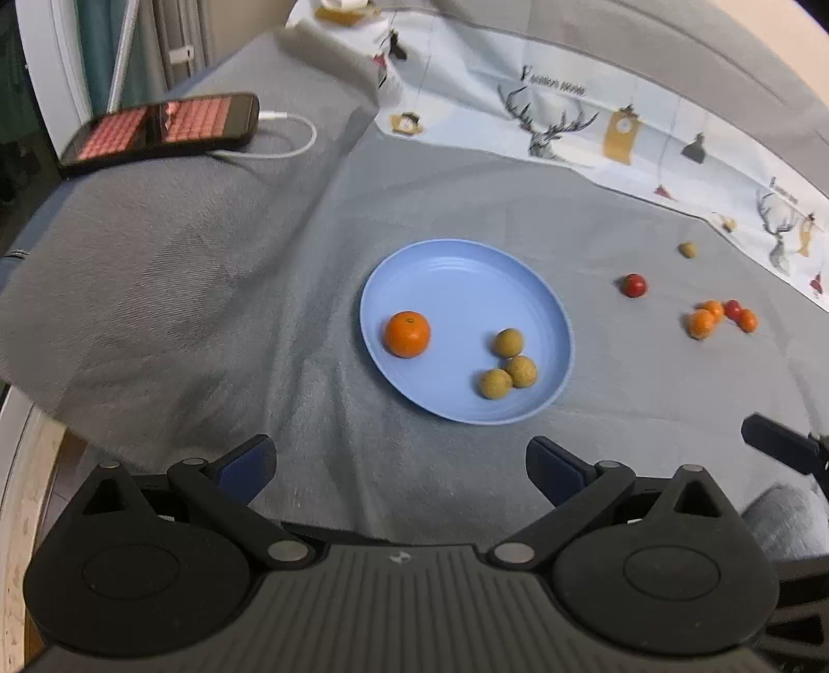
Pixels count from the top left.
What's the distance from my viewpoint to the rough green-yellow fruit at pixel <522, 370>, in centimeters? about 31.5 centimeters
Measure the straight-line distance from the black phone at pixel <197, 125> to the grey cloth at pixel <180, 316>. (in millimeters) about 146 millimeters
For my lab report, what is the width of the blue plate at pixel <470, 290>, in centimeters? about 19.6 centimeters
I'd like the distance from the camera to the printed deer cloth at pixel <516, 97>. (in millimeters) about 541 millimeters
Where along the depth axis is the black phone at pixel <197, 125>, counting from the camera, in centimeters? about 21.3 centimeters
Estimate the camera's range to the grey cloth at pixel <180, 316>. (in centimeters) about 18.8 centimeters
